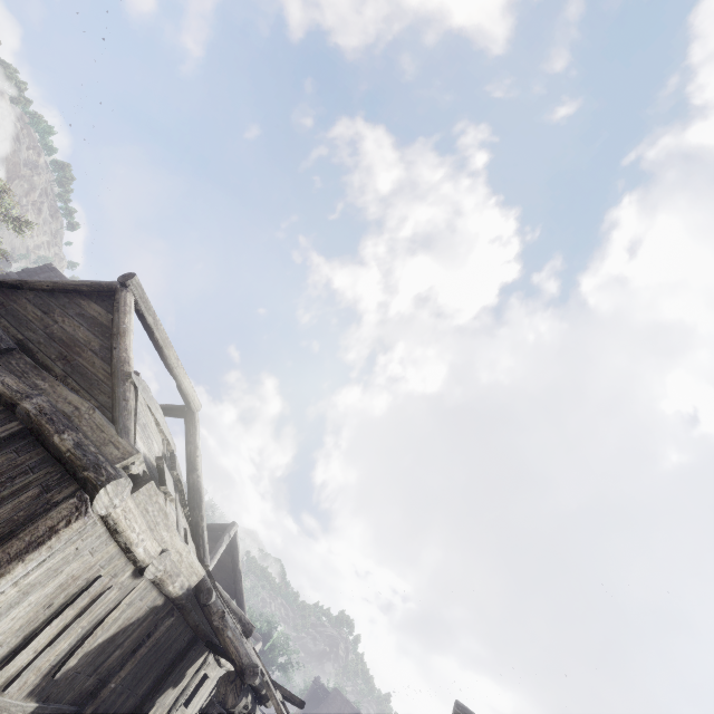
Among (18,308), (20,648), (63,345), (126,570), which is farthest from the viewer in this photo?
(18,308)

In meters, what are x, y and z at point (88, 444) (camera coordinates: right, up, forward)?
(-4.28, -1.40, 5.70)

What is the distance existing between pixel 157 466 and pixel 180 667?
7.43 m

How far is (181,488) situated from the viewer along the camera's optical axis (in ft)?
26.7

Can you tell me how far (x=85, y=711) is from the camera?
687 centimetres

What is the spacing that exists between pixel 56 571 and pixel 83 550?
36cm

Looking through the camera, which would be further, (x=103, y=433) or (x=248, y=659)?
(x=248, y=659)

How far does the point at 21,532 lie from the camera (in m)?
4.54

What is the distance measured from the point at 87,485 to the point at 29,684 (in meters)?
3.30

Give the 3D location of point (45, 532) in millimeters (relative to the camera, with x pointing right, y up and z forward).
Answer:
(-3992, -2249, 4570)

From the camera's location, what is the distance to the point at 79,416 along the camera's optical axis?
612 cm

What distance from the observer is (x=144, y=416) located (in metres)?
6.98

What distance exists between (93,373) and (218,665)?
468 inches

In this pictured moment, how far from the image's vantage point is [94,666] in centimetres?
670

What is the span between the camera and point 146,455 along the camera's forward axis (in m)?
6.54

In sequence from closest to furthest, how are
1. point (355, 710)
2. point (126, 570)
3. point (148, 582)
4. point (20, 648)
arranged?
point (20, 648) < point (126, 570) < point (148, 582) < point (355, 710)

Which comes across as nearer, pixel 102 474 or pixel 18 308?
pixel 102 474

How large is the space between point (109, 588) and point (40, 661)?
111cm

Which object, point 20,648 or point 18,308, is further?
point 18,308

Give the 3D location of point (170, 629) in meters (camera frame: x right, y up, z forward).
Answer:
(-4.41, -6.44, 8.43)

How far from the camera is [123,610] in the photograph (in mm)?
6734

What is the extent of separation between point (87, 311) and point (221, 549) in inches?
487

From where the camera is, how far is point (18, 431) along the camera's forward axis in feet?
18.7
